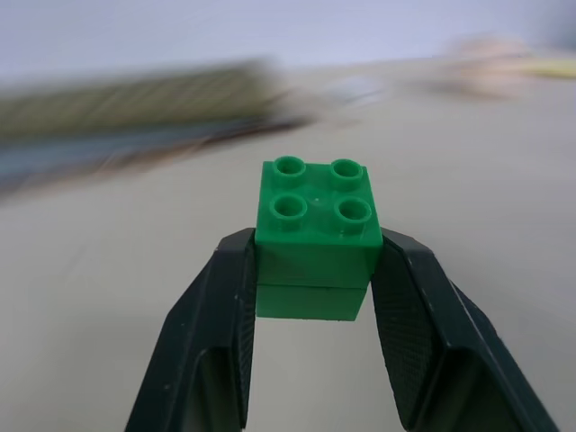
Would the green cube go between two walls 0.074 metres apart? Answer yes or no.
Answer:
yes
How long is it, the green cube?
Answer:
0.045 metres
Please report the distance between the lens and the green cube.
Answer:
0.087 metres
